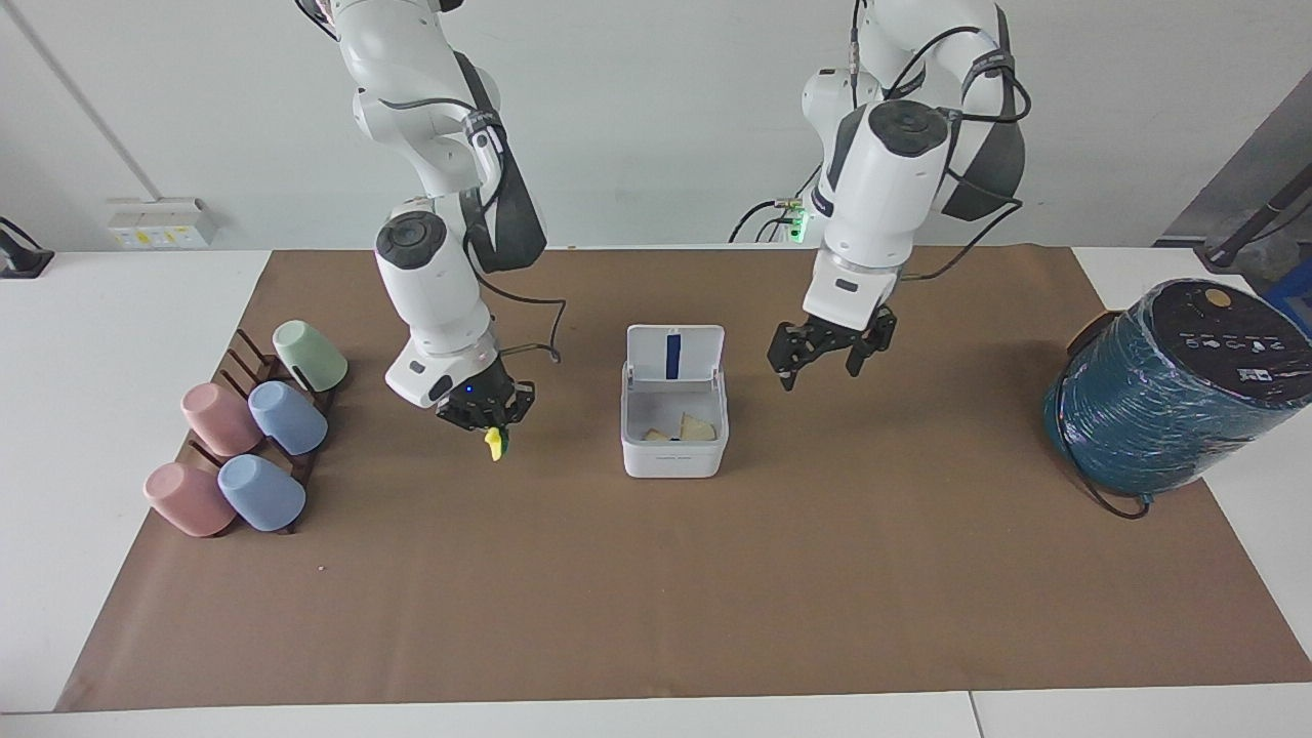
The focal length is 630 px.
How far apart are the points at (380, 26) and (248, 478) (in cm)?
57.5
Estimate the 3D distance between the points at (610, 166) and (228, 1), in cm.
96.4
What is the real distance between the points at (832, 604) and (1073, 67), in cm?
161.0
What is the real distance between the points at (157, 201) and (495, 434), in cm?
169.7
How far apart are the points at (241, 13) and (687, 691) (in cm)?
170.1
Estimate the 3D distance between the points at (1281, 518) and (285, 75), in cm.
218.2
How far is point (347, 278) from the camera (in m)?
1.183
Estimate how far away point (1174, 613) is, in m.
0.860
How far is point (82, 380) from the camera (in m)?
1.033
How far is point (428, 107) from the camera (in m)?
0.743
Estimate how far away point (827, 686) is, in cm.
79.0
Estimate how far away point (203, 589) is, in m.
0.845
